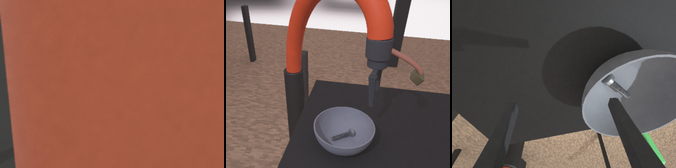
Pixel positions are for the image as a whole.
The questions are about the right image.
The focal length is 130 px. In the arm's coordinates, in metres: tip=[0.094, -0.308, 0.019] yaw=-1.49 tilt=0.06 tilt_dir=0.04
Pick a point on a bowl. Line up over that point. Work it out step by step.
Bowl: pixel (647, 88)
Spot straight below the gripper: (560, 55)
Offset right in the picture ≈ 0.163 m
Offset up in the picture ≈ -0.070 m
Picture right, in the arm's axes = (cos(yaw), sin(yaw)) = (cos(-1.49), sin(-1.49)) = (0.081, -0.997)
Picture up, in the arm's axes = (-sin(yaw), cos(yaw)) = (0.997, 0.081)
Move = offset right * picture right + offset up * picture up = 0.163 * (0.081, -0.997) + (-0.070) * (0.997, 0.081) = (-0.057, -0.168) m
Goal = tip + move = (0.094, -0.308) + (-0.057, -0.168) = (0.037, -0.476) m
Distance to move = sqrt((-0.057)^2 + (-0.168)^2) = 0.177 m
Lined up before moving (within 0.02 m)? 0.177 >= 0.02, so no
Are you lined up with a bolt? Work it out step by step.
Bolt: pixel (615, 85)
Spot straight below the gripper: (560, 55)
Offset right in the picture ≈ 0.093 m
Offset up in the picture ≈ -0.052 m
Picture right, in the arm's axes = (cos(yaw), sin(yaw)) = (cos(-1.49), sin(-1.49)) = (0.081, -0.997)
Picture up, in the arm's axes = (-sin(yaw), cos(yaw)) = (0.997, 0.081)
Move = offset right * picture right + offset up * picture up = 0.093 * (0.081, -0.997) + (-0.052) * (0.997, 0.081) = (-0.044, -0.097) m
Goal = tip + move = (0.094, -0.308) + (-0.044, -0.097) = (0.050, -0.405) m
Distance to move = sqrt((-0.044)^2 + (-0.097)^2) = 0.107 m
Lined up (within 0.02 m)? 0.107 >= 0.02, so no
